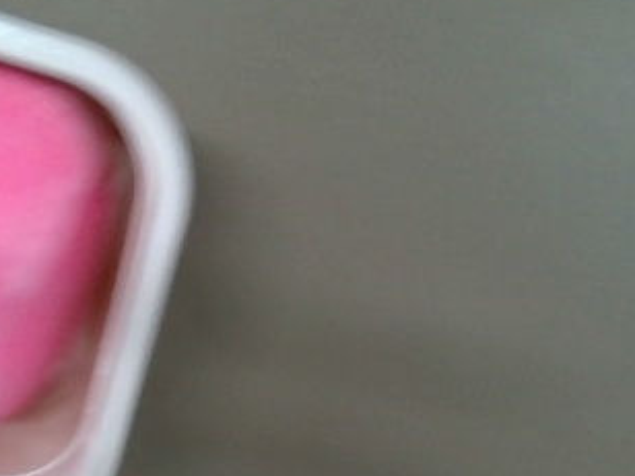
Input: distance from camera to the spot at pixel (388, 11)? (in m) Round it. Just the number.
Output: 0.48
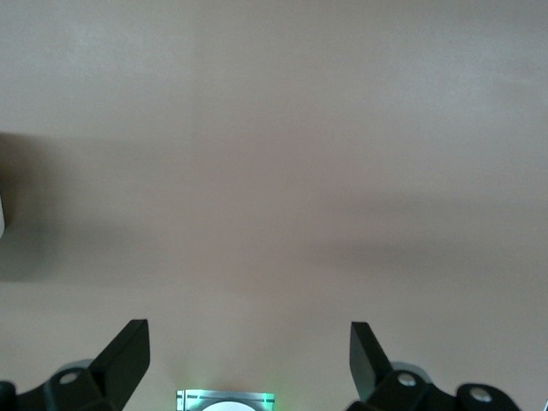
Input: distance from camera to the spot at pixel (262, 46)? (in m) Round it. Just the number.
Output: 0.50
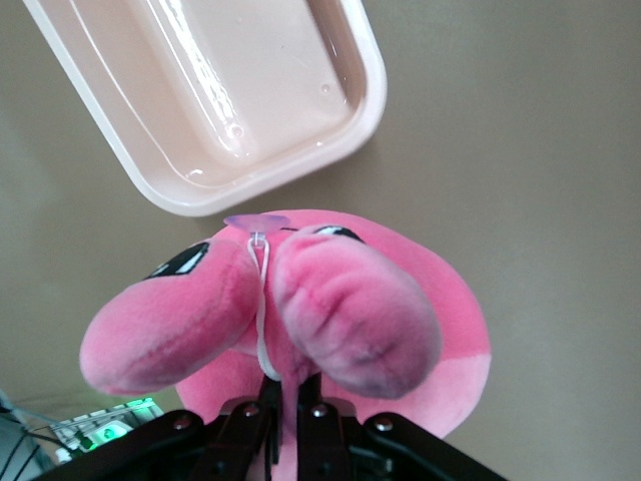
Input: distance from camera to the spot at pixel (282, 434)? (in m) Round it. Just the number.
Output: 0.13
